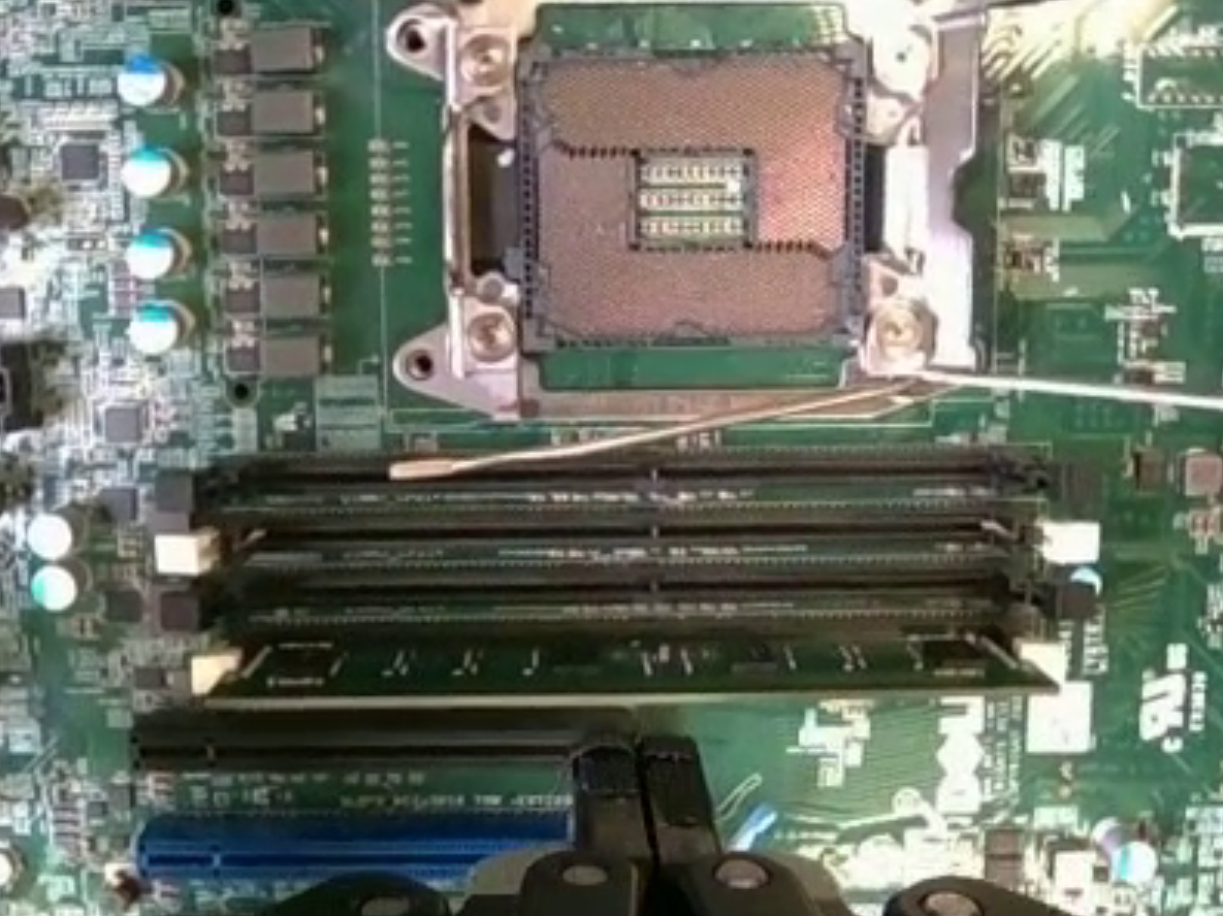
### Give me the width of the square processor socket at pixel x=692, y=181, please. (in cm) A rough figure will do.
around 6cm

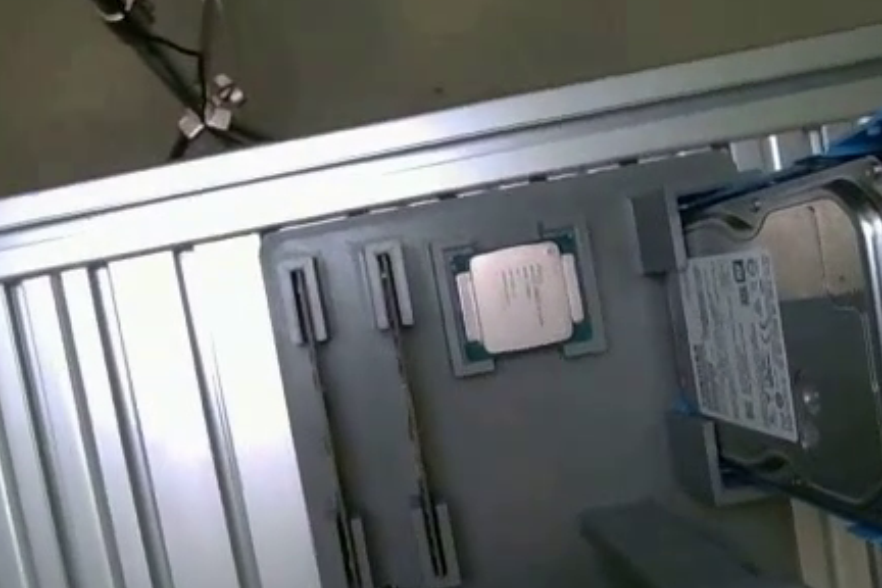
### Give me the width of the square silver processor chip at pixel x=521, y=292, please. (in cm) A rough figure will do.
around 5cm

